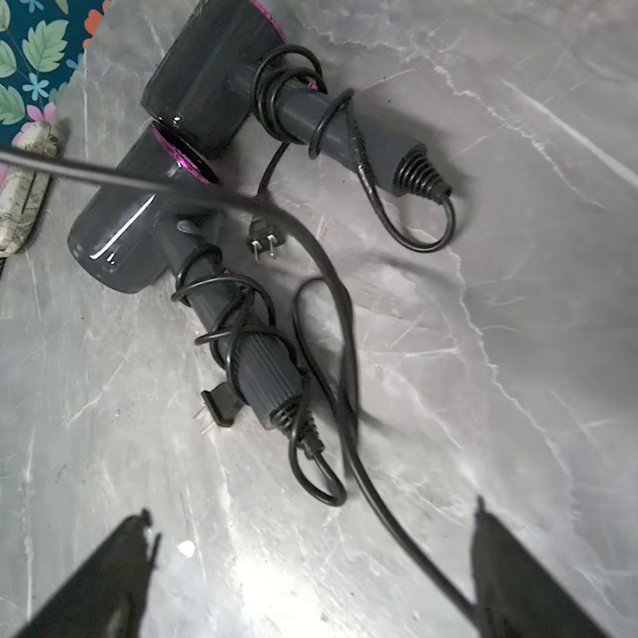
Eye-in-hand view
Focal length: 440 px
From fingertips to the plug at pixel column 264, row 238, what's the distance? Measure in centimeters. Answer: Around 24.5 centimeters to the plug at pixel column 264, row 238.
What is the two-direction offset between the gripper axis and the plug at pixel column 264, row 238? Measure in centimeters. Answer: Go 2.5 centimeters left and 2.4 centimeters down.
